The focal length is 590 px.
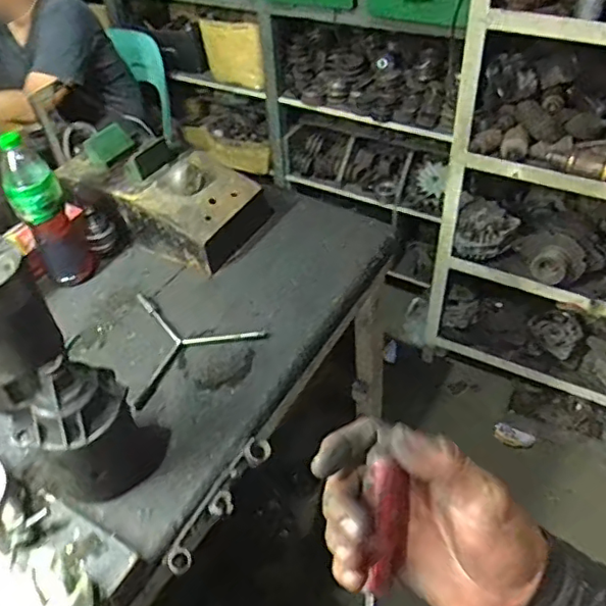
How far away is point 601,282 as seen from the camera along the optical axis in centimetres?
150.8

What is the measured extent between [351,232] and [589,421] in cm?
111.6

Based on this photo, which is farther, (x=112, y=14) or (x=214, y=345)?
(x=112, y=14)

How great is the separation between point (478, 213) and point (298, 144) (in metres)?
0.77

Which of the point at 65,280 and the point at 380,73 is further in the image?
the point at 380,73

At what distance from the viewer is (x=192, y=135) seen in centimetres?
211.8

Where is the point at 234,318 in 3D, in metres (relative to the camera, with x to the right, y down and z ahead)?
(-0.115, 0.026, 0.978)

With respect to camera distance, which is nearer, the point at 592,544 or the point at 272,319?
the point at 272,319

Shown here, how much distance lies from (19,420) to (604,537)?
1.56 metres

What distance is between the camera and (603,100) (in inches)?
54.67

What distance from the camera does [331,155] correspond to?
2.07 metres

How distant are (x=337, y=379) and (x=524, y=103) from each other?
2.783ft

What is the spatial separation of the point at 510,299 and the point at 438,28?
0.81 m

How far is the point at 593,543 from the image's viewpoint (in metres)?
1.61

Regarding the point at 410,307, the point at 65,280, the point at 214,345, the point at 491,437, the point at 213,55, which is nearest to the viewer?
the point at 214,345

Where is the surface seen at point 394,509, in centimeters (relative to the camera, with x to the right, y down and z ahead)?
(5.4, 12.2, 34.8)

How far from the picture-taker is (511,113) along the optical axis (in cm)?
153.5

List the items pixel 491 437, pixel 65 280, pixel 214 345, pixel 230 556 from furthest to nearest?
pixel 491 437
pixel 230 556
pixel 65 280
pixel 214 345

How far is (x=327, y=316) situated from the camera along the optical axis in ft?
3.13

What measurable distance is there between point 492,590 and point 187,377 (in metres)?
0.63

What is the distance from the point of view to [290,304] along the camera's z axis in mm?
1029

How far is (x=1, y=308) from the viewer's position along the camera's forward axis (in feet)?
1.78

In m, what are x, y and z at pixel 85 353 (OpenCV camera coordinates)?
(-0.348, 0.081, 0.937)
